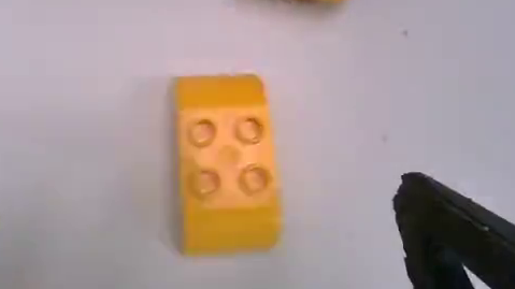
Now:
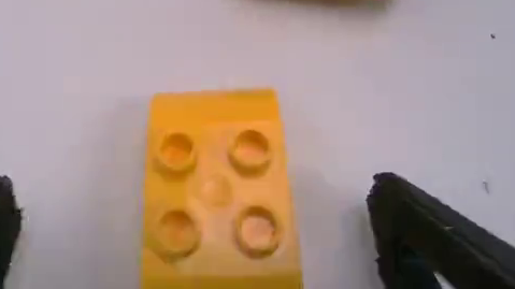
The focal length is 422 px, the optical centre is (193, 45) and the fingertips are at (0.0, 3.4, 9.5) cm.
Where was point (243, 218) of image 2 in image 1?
[245, 172]
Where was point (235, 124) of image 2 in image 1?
[239, 108]
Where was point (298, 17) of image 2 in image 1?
[274, 11]
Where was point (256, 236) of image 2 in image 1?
[254, 183]
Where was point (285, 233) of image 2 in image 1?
[271, 180]
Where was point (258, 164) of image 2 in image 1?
[255, 137]
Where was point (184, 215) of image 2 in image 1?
[207, 170]
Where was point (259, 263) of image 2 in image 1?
[256, 200]
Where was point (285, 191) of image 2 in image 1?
[271, 153]
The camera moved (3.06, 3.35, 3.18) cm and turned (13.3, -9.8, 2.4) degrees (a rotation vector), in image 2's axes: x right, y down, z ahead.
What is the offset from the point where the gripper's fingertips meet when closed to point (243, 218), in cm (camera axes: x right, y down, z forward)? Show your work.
Match in image 1: (245, 172)
Lens distortion: small
Corrected for the turn = (245, 172) rotated by (-13.3, 9.8, -2.4) degrees = (339, 293)
Parallax in x = 339 - 243 = 96 px
Pixels from centre = 339 - 193 = 146 px
Depth = (focal length * move right - pixels from centre * move ahead) / parallax = (422 * 3.06 - 146 * 3.18) / 96 = (1291.32 - 464.28) / 96 = 827.04 / 96 = 8.6 cm
Right of the camera = (x - centre x) * depth / focal length = (243 - 193) * 8.6 / 422 = 1.0 cm
Down from the camera = (y - centre y) * depth / focal length = (218 - 45) * 8.6 / 422 = 3.5 cm
Offset = (right, down, depth) - fingertips = (1.0, 3.5, 8.6) - (0.0, 3.4, 9.5) = (1.0, 0.1, -0.9) cm
Between the fingers? yes
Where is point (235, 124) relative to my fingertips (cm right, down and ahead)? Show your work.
Match in image 1: (239, 108)
Lens distortion: small
Corrected for the turn = (239, 108) rotated by (-13.3, 9.8, -2.4) degrees = (325, 214)
Parallax in x = 325 - 235 = 90 px
Pixels from centre = 325 - 193 = 132 px
Depth = (focal length * move right - pixels from centre * move ahead) / parallax = (422 * 3.06 - 132 * 3.18) / 90 = (1291.32 - 419.76) / 90 = 871.56 / 90 = 9.7 cm
Right of the camera = (x - centre x) * depth / focal length = (235 - 193) * 9.7 / 422 = 1.0 cm
Down from the camera = (y - centre y) * depth / focal length = (124 - 45) * 9.7 / 422 = 1.8 cm
Offset = (right, down, depth) - fingertips = (1.0, 1.8, 9.7) - (0.0, 3.4, 9.5) = (1.0, -1.6, 0.2) cm
Between the fingers? maybe
